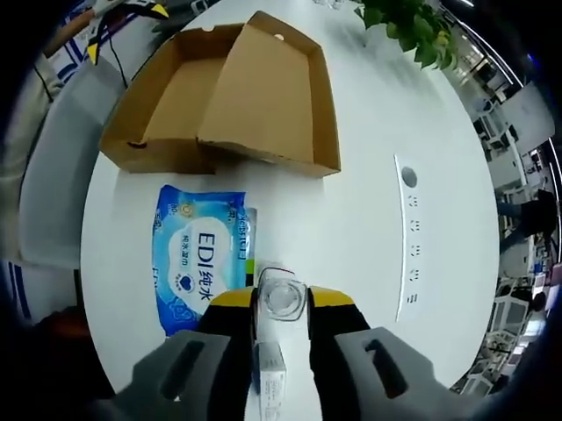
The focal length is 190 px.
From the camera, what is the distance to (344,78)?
12.22 inches

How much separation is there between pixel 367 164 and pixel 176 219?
278 mm

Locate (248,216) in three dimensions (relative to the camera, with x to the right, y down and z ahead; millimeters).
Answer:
(-42, 11, 228)

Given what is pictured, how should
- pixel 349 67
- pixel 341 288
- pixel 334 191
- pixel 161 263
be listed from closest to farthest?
pixel 161 263 < pixel 341 288 < pixel 334 191 < pixel 349 67

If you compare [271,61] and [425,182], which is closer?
[271,61]

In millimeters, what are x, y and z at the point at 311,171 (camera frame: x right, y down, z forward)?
(35, -43, 218)

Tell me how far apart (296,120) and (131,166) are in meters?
0.246

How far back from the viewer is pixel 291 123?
0.232 meters

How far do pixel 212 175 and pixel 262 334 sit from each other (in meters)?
0.220

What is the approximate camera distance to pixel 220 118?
6.55 inches

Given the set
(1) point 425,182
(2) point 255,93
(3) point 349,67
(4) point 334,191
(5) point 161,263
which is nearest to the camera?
(5) point 161,263

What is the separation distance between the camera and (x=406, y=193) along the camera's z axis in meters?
0.263

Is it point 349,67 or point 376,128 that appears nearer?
point 376,128

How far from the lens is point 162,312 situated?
0.156 metres

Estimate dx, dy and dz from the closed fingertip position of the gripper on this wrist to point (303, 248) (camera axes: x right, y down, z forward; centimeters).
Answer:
(1.6, -0.4, 9.9)

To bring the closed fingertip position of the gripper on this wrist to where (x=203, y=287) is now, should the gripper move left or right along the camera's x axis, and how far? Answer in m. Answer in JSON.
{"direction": "left", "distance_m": 0.095}

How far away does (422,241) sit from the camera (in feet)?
0.815

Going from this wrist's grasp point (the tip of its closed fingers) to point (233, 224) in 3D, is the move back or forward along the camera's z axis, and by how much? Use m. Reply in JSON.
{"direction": "forward", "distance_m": 0.062}

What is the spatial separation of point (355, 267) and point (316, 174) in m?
0.135

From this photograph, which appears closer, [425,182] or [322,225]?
[322,225]

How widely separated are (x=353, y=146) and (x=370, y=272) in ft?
0.639

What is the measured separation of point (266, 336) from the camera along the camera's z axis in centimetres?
19.6

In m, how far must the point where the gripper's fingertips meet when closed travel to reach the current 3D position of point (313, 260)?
0.102

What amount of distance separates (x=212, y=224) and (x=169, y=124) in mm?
201

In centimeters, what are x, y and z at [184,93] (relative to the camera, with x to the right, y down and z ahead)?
(-17.9, -21.1, 25.9)

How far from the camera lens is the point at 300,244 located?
22.8 cm

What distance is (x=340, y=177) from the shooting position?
0.254 m
